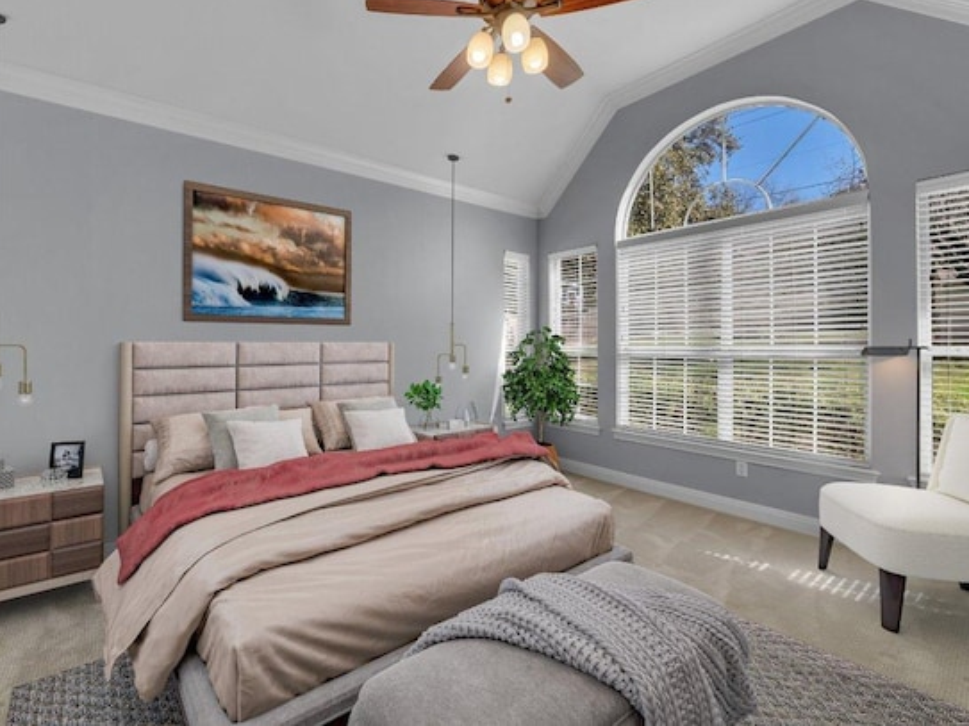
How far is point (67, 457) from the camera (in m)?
3.105
